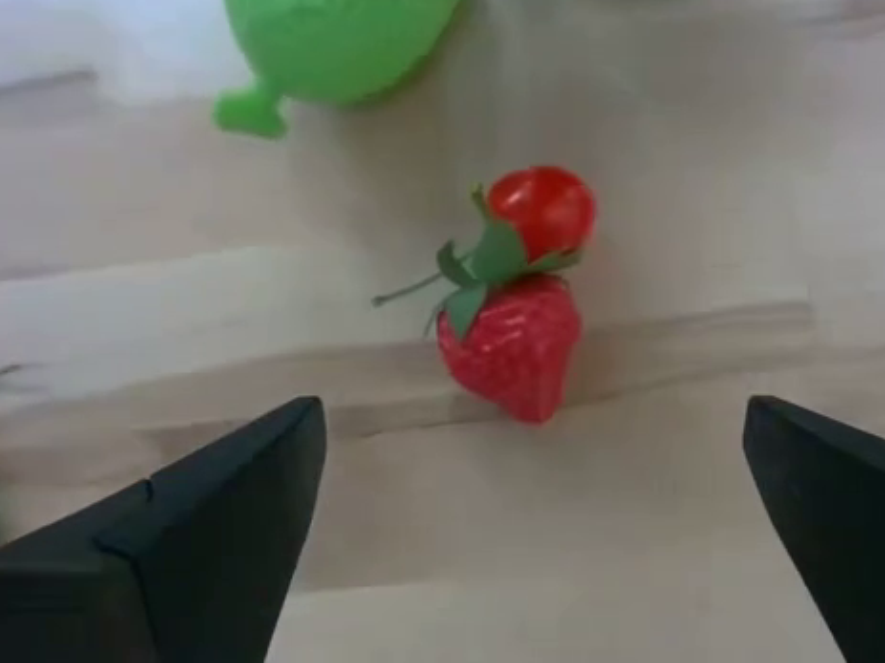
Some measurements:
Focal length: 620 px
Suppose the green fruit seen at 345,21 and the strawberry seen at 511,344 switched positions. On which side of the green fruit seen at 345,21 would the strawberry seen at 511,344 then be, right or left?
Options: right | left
left
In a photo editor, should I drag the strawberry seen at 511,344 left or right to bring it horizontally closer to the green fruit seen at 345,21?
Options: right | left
left
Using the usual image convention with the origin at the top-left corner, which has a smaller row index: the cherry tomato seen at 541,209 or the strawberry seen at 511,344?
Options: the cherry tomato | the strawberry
the cherry tomato
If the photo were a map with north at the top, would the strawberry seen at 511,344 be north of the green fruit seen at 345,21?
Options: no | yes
no
